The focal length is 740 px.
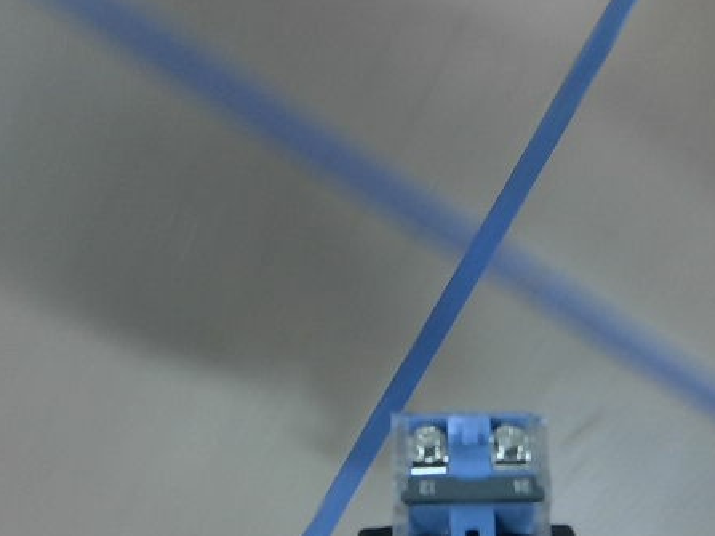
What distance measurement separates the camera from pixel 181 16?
11.63 inches

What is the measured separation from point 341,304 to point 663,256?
13.7 centimetres

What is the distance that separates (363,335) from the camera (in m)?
0.308

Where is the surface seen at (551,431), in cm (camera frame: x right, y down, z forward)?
(8.4, 7.1, 31.6)

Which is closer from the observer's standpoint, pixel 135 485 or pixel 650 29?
pixel 650 29

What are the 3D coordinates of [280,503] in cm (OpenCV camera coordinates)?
(-3.3, 10.0, 31.3)

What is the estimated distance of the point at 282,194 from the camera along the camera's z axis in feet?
0.991

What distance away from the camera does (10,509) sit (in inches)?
12.06

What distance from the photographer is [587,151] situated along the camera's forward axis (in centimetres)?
29.9

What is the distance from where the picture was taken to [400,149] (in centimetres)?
30.2

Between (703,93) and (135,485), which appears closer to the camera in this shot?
(703,93)

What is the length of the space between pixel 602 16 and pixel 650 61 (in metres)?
0.026

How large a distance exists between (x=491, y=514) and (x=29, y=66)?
0.806 feet

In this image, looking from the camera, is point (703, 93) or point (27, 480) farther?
point (27, 480)

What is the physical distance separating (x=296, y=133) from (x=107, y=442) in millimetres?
147

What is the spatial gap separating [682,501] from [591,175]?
15.4 cm

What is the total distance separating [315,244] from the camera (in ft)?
0.998

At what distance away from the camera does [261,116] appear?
0.299m

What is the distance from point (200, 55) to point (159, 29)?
1.8 cm

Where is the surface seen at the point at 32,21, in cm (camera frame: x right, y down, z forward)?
(-12.2, -9.3, 29.3)

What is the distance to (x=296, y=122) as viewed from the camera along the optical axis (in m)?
0.300
